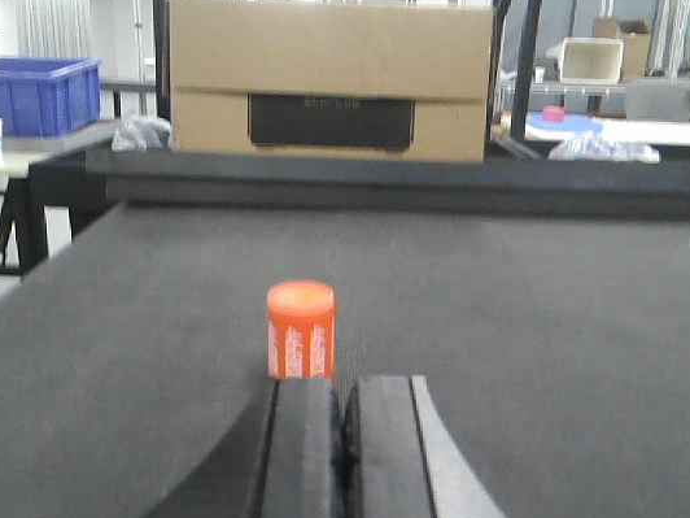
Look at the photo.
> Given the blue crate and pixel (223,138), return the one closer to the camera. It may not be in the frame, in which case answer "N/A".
Pixel (223,138)
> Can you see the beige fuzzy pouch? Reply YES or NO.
NO
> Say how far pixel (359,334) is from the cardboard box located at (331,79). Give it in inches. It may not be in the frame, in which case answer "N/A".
18.1 in
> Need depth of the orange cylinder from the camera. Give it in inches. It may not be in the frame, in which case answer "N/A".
16.6 in
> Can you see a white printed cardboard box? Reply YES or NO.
NO
